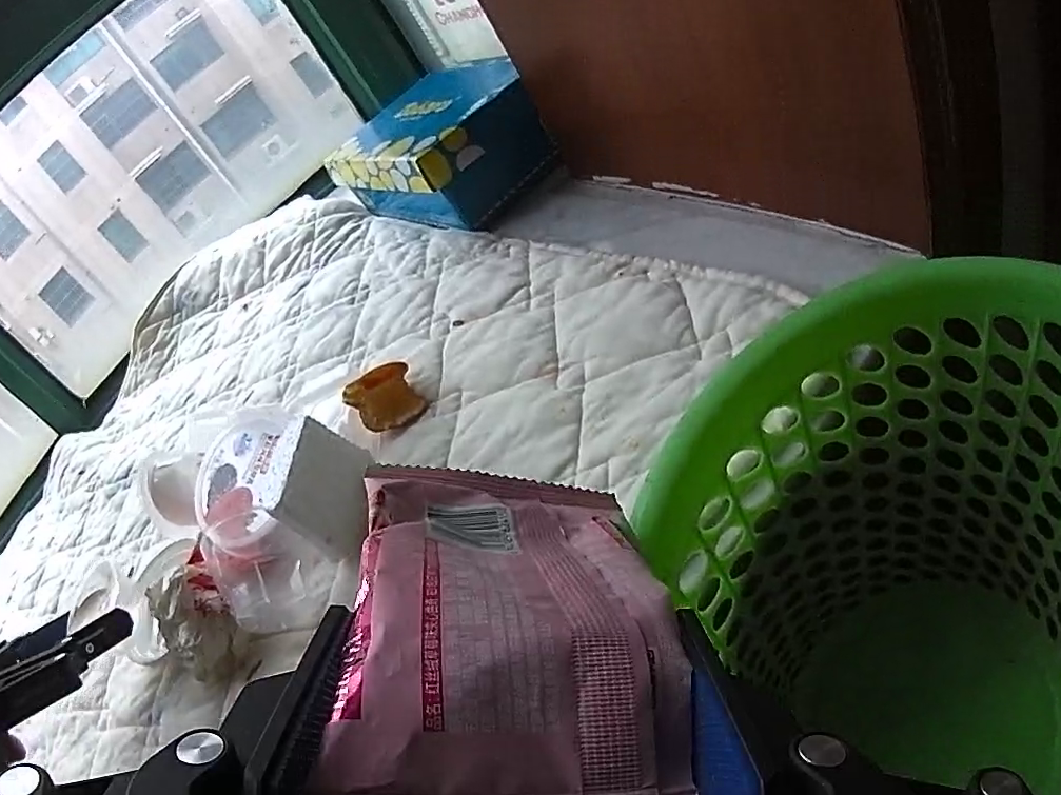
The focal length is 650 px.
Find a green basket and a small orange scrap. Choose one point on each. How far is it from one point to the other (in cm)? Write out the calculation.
Green basket: at (1032, 598), depth ≈ 28.7 cm
Small orange scrap: at (384, 398), depth ≈ 39.1 cm
Gap in the image plane ≈ 40.5 cm
Depth gap = 39.1 - 28.7 = 10.4 cm
Distance = √(gap in the image plane² + depth gap²) = √(40.5² + 10.4²) = 41.8 cm
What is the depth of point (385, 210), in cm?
59.2
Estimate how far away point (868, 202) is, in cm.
28.8
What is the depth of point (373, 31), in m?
0.719
